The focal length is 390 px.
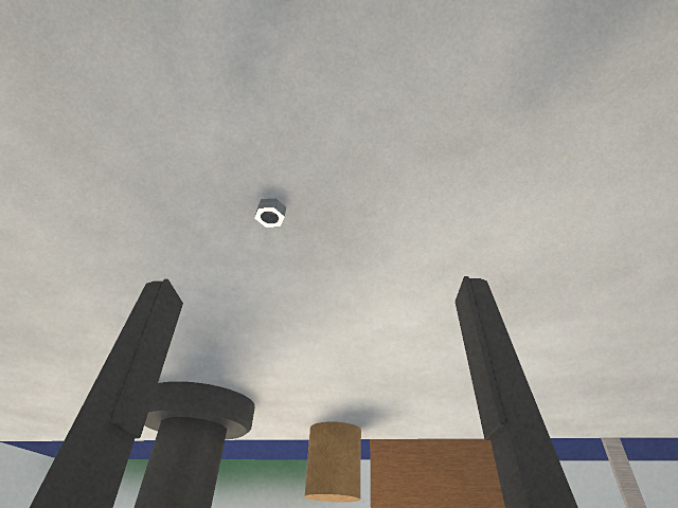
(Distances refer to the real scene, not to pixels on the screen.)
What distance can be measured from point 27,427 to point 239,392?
0.959ft

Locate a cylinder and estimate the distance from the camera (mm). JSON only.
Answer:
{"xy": [334, 463], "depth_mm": 331}

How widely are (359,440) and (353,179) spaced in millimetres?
301

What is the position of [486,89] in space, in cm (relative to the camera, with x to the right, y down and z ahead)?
(4.0, -4.4, 10.4)

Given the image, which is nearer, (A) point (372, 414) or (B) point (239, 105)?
(B) point (239, 105)

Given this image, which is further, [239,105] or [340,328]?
[340,328]

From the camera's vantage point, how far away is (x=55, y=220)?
152 mm

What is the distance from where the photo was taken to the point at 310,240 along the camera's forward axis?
156 mm

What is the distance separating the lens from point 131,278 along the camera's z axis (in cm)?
18.2

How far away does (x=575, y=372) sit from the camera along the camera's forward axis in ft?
0.80

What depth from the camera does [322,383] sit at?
0.28m

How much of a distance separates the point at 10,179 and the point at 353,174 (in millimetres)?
121

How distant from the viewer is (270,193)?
5.37 inches

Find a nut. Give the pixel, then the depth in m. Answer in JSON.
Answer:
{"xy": [270, 217], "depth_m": 0.143}

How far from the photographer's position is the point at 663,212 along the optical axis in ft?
0.45

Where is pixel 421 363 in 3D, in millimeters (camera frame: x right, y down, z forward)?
(52, 70, 244)

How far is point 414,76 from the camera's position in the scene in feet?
0.34

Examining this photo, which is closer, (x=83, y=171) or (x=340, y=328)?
(x=83, y=171)

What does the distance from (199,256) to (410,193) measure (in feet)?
0.31
